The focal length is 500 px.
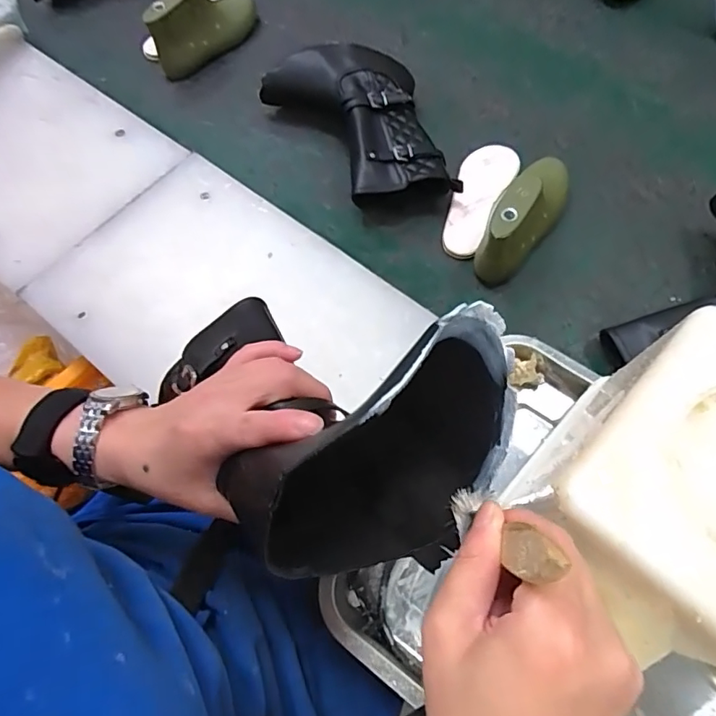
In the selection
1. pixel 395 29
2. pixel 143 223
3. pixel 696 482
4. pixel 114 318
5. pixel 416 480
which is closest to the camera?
pixel 696 482

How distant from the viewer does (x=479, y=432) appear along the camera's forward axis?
11.04 inches

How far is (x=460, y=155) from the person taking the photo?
2.028 feet

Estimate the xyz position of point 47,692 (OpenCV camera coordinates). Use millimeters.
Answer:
(-109, 118, 174)

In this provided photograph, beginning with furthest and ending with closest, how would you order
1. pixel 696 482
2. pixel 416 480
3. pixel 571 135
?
1. pixel 571 135
2. pixel 416 480
3. pixel 696 482

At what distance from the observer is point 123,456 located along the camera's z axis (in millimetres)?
284

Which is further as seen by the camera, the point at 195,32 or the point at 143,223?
the point at 195,32

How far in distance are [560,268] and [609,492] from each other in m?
0.37

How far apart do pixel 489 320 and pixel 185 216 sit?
1.351 feet

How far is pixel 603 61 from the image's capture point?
702 millimetres

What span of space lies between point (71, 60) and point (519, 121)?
0.59 meters

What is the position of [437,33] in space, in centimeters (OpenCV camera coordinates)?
(11.2, -45.5, 71.7)

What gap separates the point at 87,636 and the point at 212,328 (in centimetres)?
22.3

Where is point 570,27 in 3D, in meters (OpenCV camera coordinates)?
(0.305, -0.470, 0.728)

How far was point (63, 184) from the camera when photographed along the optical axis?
58.0 centimetres

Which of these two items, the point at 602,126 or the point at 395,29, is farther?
the point at 395,29

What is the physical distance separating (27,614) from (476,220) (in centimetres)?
53.8

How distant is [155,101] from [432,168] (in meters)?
0.40

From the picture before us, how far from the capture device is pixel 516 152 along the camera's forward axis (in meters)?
0.62

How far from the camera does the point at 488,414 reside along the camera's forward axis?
0.904 feet

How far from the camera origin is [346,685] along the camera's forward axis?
0.41m

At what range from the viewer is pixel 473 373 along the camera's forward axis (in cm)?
26.8

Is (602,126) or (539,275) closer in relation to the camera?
(539,275)
